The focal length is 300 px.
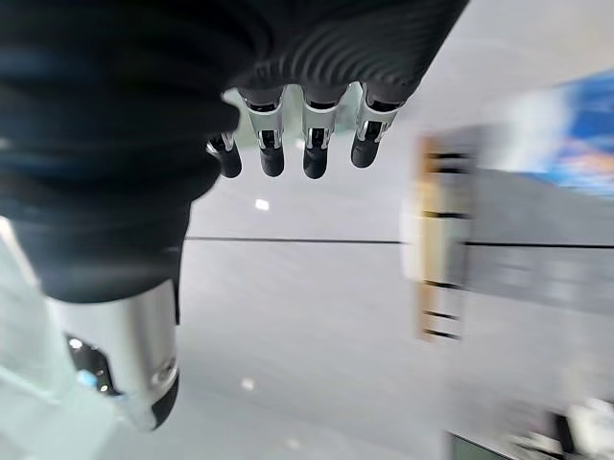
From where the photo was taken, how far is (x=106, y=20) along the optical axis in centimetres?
5.6

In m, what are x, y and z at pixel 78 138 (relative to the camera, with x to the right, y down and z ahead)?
(-0.038, -0.019, 0.055)

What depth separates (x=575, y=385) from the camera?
2.171ft

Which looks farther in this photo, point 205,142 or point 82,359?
point 82,359

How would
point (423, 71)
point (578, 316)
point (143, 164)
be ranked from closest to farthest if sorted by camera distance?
point (143, 164), point (423, 71), point (578, 316)

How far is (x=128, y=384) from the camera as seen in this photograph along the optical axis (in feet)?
0.404

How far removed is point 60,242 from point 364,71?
0.296 feet

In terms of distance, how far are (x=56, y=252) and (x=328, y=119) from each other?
0.139 meters

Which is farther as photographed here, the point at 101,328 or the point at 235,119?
the point at 101,328

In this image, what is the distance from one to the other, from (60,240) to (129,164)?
0.021m

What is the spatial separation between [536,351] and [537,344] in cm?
2.5

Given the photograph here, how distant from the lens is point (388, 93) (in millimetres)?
106

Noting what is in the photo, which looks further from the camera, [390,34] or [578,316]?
[578,316]

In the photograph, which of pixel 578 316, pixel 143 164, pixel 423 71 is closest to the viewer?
pixel 143 164

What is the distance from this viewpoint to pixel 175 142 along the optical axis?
2.57 inches

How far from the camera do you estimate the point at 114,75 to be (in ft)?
0.172

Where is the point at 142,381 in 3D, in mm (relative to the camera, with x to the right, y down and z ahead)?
(-60, 57, 125)

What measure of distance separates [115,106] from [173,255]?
0.041m

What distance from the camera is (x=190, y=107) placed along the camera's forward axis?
0.211 feet

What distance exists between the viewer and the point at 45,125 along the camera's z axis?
0.052 metres

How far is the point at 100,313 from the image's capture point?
0.325 ft

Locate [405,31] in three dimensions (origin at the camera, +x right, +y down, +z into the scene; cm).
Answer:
(2.8, -5.1, 7.3)
